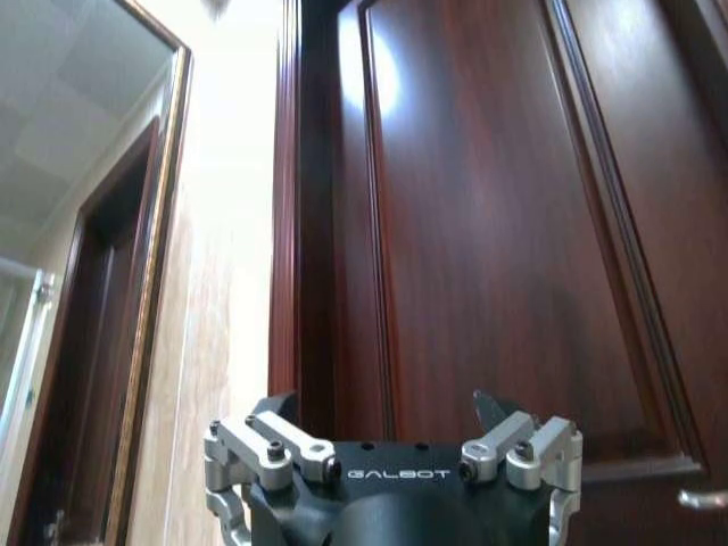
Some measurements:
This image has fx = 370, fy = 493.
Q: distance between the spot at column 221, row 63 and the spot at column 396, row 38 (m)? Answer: Roughly 0.660 m in a straight line.
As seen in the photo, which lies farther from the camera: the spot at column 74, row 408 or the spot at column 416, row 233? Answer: The spot at column 74, row 408 lies farther out.
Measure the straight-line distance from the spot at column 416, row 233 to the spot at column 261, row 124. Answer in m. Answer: I'd say 0.540 m.
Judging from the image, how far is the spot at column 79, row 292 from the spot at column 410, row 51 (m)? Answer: approx 1.805 m
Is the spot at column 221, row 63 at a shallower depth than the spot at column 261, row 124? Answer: Nope.
